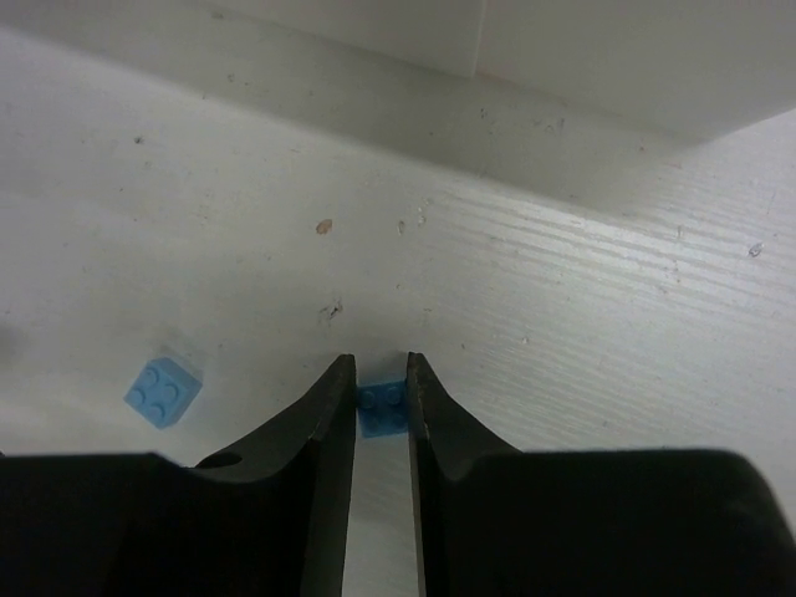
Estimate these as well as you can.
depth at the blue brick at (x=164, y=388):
6.0 inches
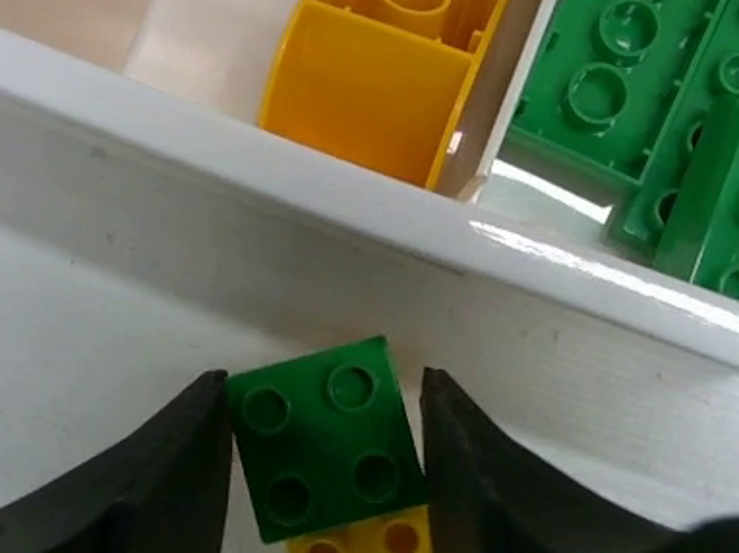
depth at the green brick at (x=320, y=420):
5.4 inches
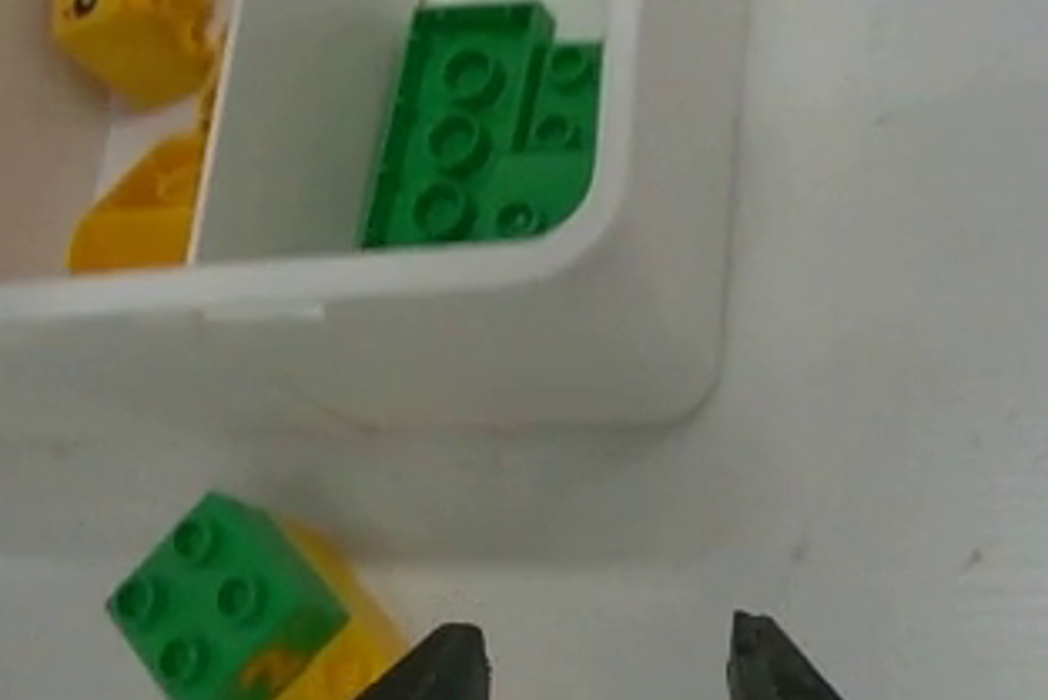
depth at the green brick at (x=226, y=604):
9.5 inches
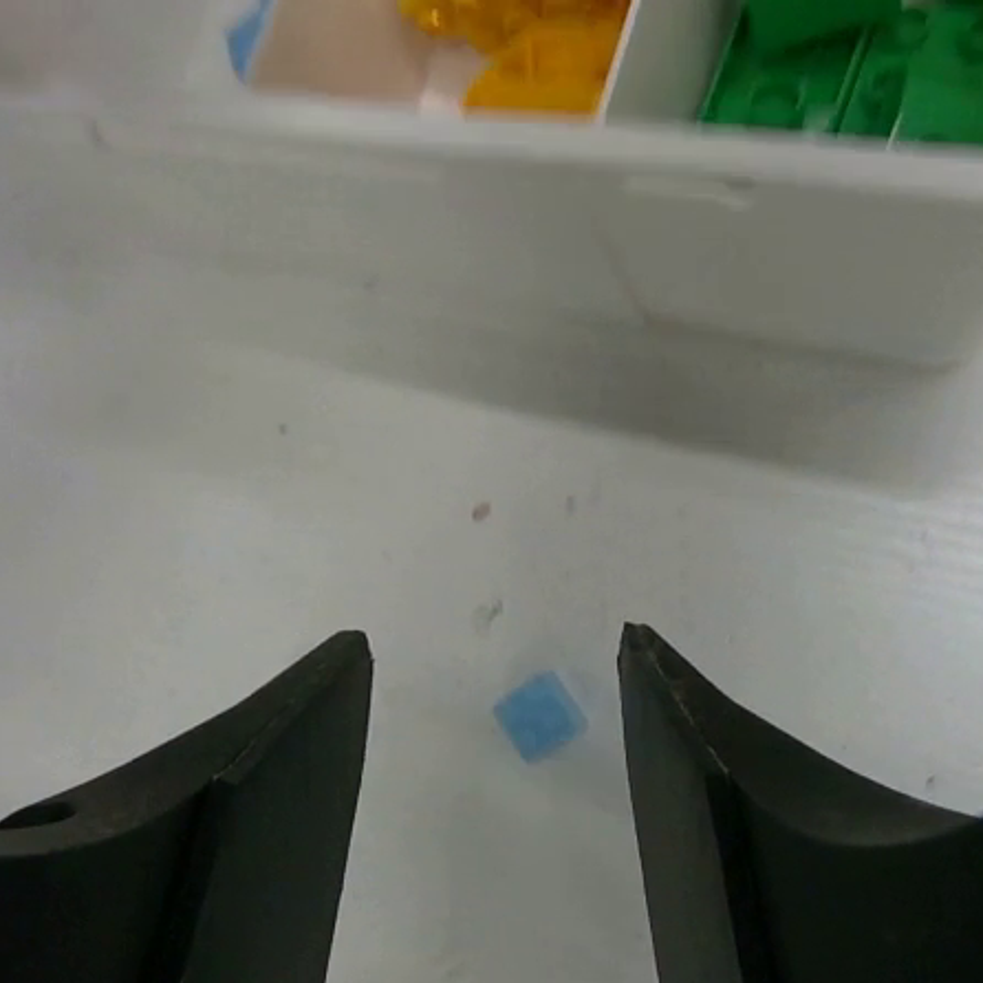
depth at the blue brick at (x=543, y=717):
8.2 inches
